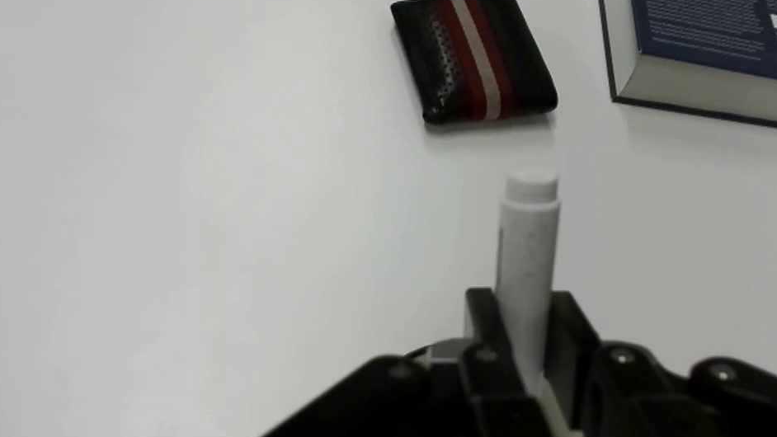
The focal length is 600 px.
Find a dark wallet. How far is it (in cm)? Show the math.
Pixel: (471, 61)
Edge pixels: (409, 67), (536, 46)
Size in the image = √((536 - 409)² + (67 - 46)²) = 129 px
Real size ≈ 8.7 cm
Distance from the camera = focal length · real size / size in the image = 600 · 8.7 / 129 = 40.5 cm
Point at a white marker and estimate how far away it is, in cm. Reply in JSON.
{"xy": [529, 250], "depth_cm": 15.3}
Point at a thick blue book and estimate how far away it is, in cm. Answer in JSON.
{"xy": [765, 84], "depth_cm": 41.2}
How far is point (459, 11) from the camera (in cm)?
41.3
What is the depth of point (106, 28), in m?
0.388
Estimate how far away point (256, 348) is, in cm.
30.9
